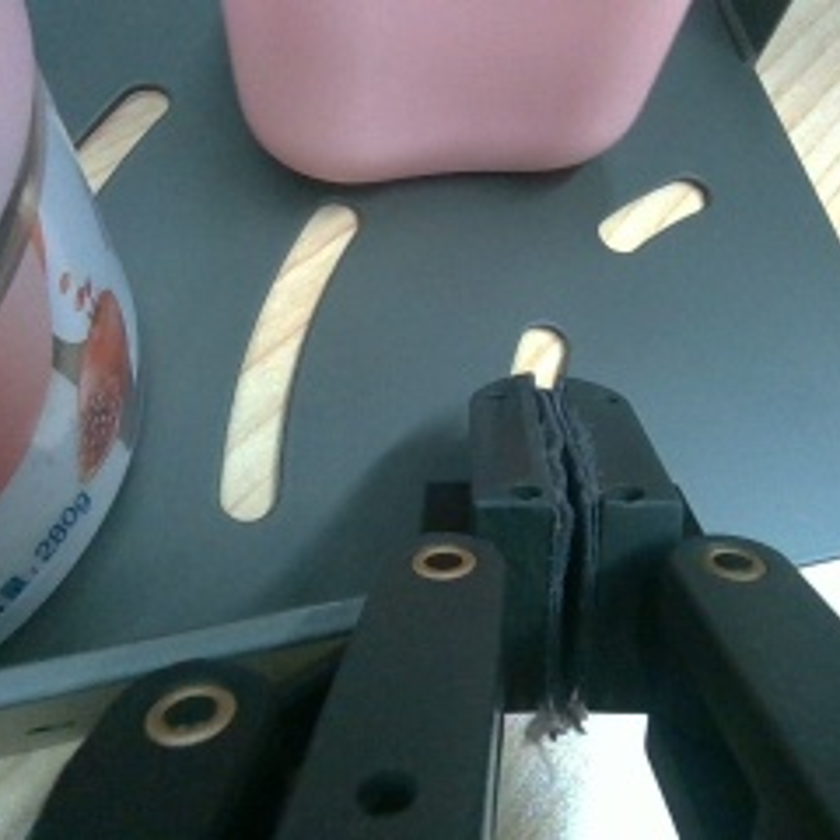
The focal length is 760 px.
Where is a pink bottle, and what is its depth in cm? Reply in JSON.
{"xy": [397, 89], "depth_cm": 11.1}
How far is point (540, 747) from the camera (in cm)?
10.0
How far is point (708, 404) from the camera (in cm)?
12.5
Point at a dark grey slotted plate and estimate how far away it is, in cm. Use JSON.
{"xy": [722, 323], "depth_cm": 13.1}
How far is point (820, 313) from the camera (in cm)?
13.6
